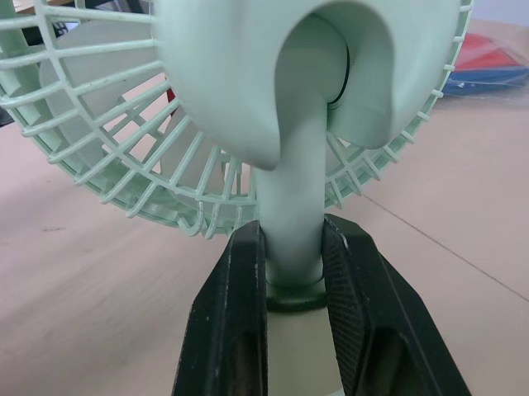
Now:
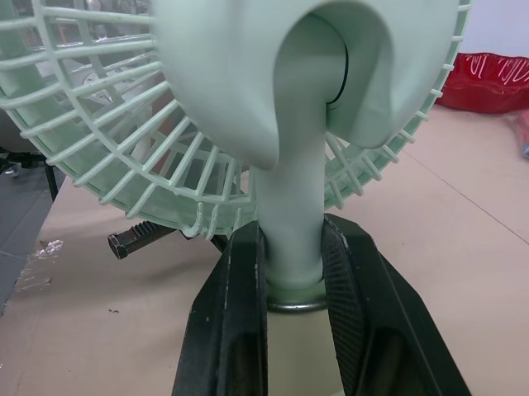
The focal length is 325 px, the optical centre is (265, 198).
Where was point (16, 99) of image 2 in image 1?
moved
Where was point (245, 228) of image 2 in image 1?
on the gripper
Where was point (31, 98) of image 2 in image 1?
moved
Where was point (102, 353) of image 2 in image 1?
out of view
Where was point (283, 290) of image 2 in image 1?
moved
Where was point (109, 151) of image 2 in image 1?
moved
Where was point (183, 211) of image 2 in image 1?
moved
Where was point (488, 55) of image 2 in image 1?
out of view
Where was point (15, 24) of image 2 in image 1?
moved
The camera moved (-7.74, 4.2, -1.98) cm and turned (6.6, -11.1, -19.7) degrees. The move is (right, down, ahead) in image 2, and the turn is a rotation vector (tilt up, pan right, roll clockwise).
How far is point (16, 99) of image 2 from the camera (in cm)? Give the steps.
Same point in image 1: it moved, so can't triangulate
Depth by eye: about 7.5 cm
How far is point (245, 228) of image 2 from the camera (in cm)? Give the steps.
Same point in image 1: it moves with the camera, so can't triangulate
Depth by eye: about 8.2 cm
